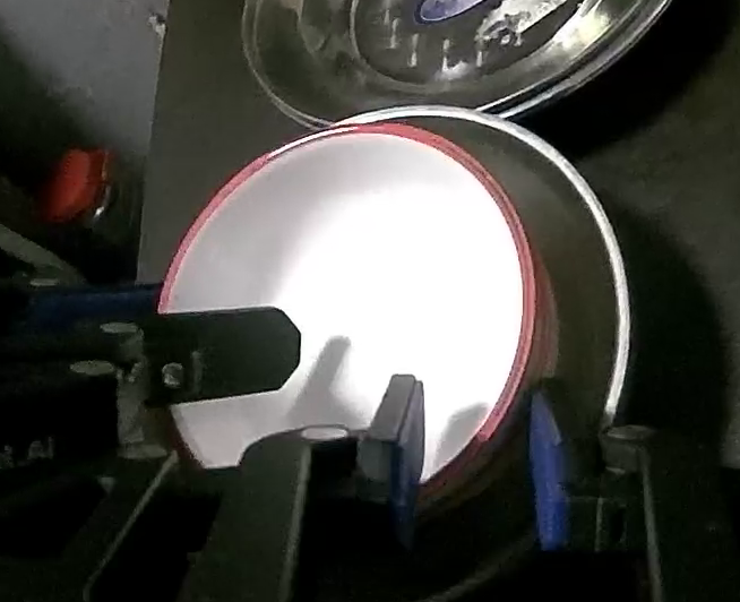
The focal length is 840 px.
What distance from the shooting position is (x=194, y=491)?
0.091m

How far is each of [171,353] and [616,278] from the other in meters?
0.085

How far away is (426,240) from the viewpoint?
0.179 m

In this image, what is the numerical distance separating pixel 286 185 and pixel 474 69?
10.2cm

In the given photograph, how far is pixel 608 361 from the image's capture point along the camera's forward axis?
15.3 cm

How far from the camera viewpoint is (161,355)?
154mm

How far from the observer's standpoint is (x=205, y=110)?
33.3 cm

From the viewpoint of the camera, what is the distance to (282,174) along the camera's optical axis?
189 millimetres

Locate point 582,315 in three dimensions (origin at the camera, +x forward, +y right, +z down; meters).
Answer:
(0.158, 0.041, 0.003)

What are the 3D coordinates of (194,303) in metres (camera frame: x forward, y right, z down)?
(0.198, -0.042, 0.001)

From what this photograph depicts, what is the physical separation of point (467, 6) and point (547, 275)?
0.497ft

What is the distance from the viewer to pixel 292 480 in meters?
0.087

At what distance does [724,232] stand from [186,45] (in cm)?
25.0

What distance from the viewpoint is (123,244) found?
4.396ft

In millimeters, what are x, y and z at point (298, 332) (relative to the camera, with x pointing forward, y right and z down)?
(187, -16, 7)

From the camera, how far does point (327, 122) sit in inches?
9.94
